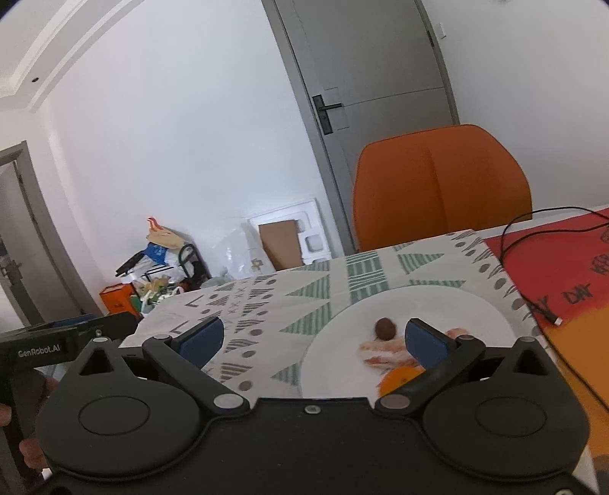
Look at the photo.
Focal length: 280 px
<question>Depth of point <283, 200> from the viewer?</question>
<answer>172.5 cm, roughly.</answer>
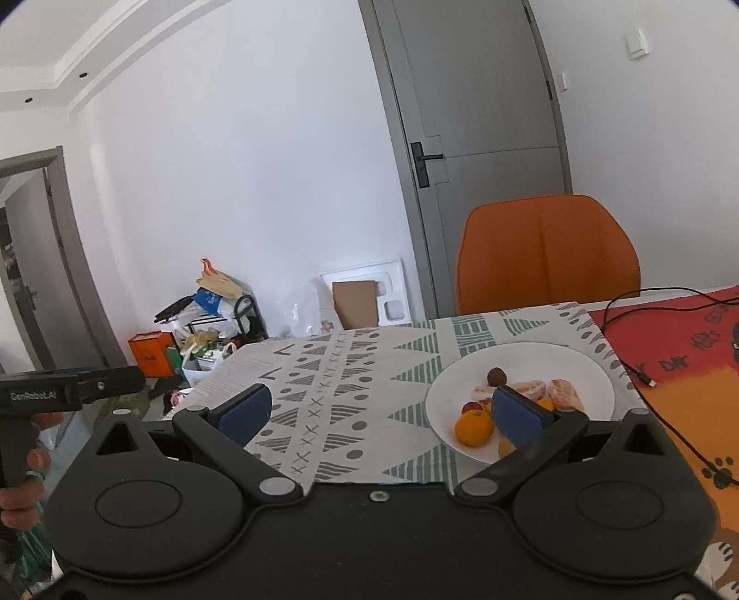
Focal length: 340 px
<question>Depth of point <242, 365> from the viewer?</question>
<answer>61.7 cm, roughly.</answer>
